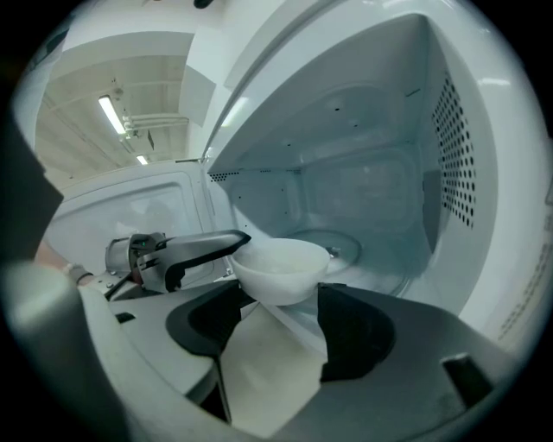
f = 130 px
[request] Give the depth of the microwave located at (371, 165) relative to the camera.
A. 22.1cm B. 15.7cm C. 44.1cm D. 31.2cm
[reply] A.
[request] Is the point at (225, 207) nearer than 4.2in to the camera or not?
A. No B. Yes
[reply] A.
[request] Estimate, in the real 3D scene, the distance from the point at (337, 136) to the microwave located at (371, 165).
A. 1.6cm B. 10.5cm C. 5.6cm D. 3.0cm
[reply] B.
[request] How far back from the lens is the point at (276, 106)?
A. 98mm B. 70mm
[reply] B.
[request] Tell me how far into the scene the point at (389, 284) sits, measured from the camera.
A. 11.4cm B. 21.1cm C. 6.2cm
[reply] A.
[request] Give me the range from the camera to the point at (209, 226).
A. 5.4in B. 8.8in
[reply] B.
